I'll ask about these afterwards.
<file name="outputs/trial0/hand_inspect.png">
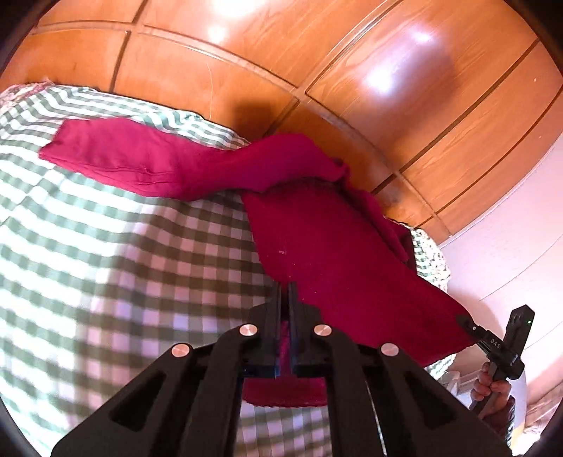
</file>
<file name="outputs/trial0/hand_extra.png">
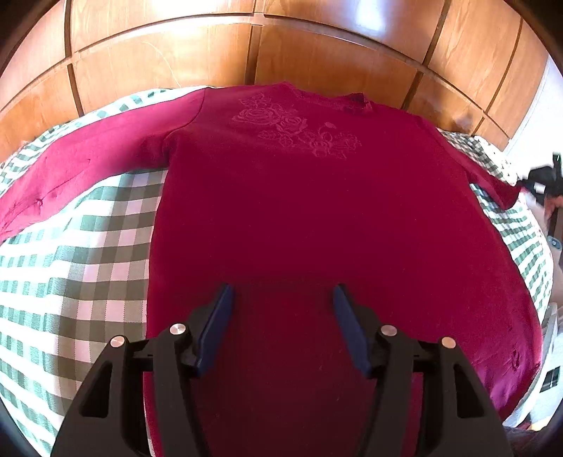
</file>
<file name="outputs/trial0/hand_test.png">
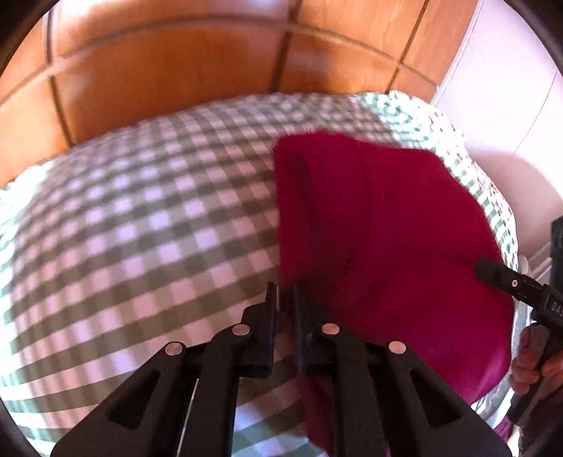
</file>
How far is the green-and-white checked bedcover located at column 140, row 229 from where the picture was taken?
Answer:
13.6 centimeters.
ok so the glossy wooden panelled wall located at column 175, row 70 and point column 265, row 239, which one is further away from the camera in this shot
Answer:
The glossy wooden panelled wall located at column 175, row 70.
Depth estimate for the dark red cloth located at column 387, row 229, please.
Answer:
13.2 centimeters.
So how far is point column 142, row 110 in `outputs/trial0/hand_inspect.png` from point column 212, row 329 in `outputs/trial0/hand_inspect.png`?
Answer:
37.8 centimeters.
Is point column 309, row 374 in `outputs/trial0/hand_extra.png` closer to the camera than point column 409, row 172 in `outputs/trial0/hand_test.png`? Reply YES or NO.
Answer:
YES.
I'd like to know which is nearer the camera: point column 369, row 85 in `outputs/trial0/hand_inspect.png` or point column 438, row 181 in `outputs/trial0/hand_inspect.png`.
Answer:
Point column 369, row 85 in `outputs/trial0/hand_inspect.png`.
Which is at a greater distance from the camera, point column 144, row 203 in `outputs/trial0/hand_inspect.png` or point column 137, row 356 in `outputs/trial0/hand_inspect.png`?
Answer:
Point column 144, row 203 in `outputs/trial0/hand_inspect.png`.
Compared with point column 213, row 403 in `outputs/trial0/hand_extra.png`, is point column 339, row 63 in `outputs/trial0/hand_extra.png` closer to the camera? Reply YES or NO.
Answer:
NO.
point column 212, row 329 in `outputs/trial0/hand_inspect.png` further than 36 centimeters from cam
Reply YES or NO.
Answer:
NO.
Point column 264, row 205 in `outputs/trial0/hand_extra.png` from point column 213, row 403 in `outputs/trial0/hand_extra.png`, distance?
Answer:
11.8 centimeters.
